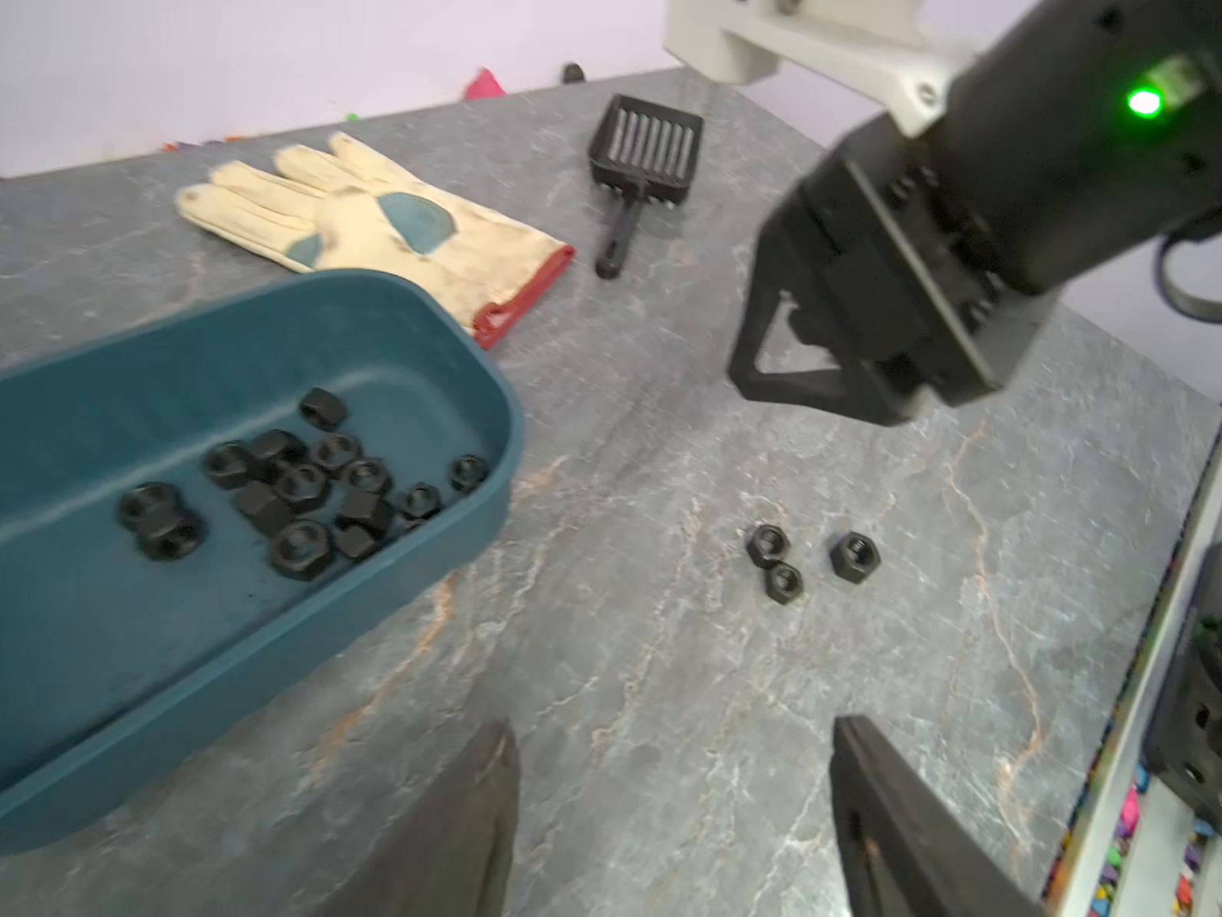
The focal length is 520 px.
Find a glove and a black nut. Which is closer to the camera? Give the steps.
Glove: pixel (349, 212), depth ≈ 36.5 cm
Black nut: pixel (853, 555), depth ≈ 30.2 cm
Depths: 30.2 < 36.5
Answer: black nut
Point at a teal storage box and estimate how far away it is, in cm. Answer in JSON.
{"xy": [99, 657], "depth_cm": 21.2}
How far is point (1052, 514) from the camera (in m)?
0.35
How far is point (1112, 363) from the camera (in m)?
0.47
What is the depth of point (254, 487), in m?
0.24
